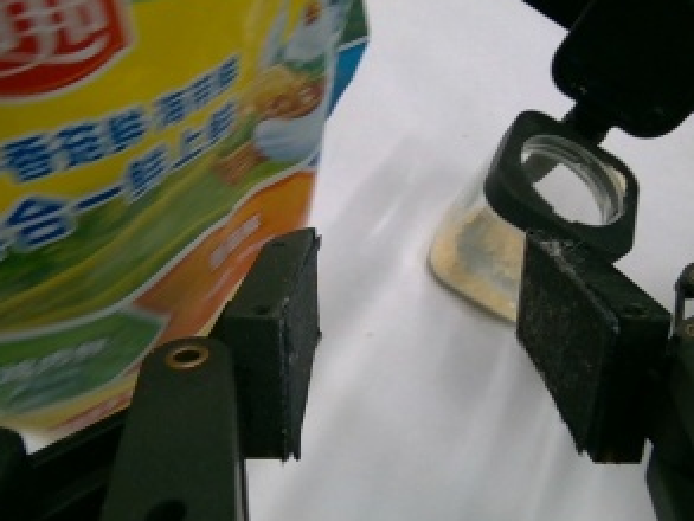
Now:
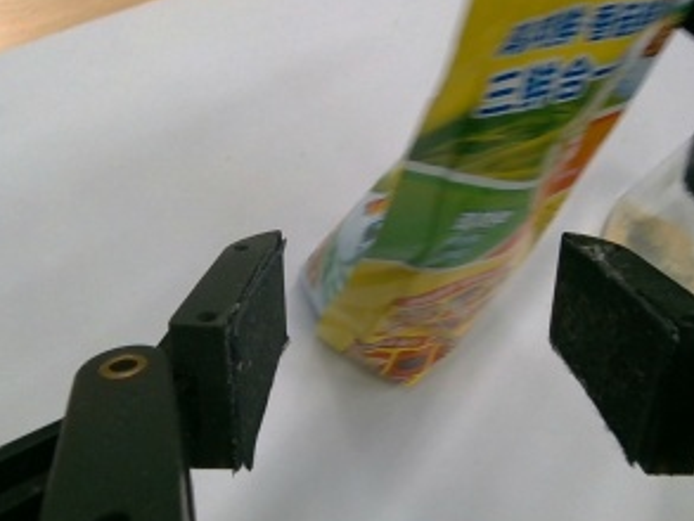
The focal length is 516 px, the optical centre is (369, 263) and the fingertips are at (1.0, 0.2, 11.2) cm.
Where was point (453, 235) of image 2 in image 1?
[18, 384]
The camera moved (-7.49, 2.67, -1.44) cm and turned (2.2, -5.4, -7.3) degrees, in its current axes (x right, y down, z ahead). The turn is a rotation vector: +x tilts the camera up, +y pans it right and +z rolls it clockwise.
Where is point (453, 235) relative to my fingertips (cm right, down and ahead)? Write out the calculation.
Match in image 1: (18, 384)
Lens distortion: small
With the camera's turn undone = (18, 384) rotated by (-2.2, 5.4, 7.3) degrees = (70, 357)
Parallax in x = 70 - 453 = -383 px
Pixels from centre = 70 - 369 = -299 px
Depth = (focal length · move right - pixels from centre · move ahead) / parallax = (516 · (-7.49) - (-299) · (-1.44)) / (-383) = (-3864.84 - 430.56) / (-383) = -4295.4 / (-383) = 11.2 cm
Right of the camera = (x - centre x) · depth / focal length = (453 - 369) · 11.2 / 516 = 1.8 cm
Down from the camera = (y - centre y) · depth / focal length = (235 - 263) · 11.2 / 516 = -0.6 cm
Offset = (right, down, depth) - fingertips = (1.8, -0.6, 11.2) - (1.0, 0.2, 11.2) = (0.8, -0.8, 0.0) cm
Would the fingertips close on that exact spot? yes
